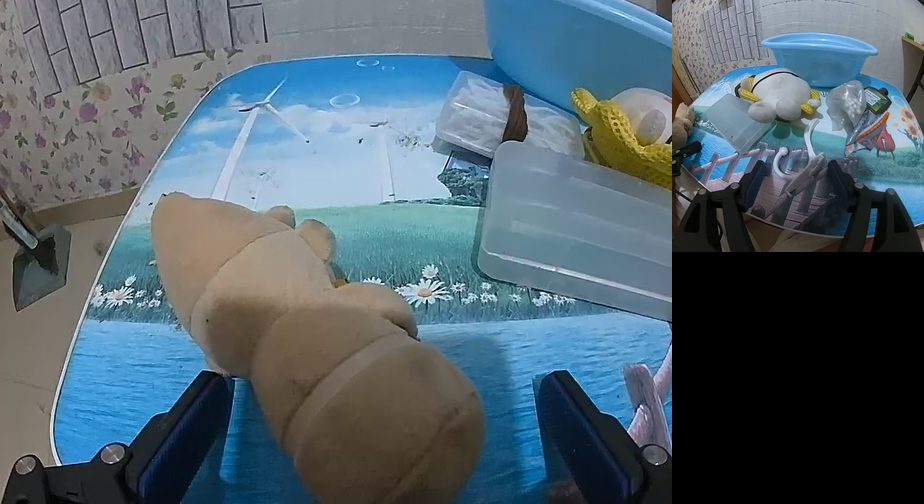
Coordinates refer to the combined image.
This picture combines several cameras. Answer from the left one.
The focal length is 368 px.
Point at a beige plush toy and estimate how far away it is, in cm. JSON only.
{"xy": [331, 347], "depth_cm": 7.7}
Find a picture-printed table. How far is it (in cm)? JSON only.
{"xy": [320, 156], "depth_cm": 19.2}
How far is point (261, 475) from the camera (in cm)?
9.4
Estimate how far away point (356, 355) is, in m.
0.075
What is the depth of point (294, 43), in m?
0.642
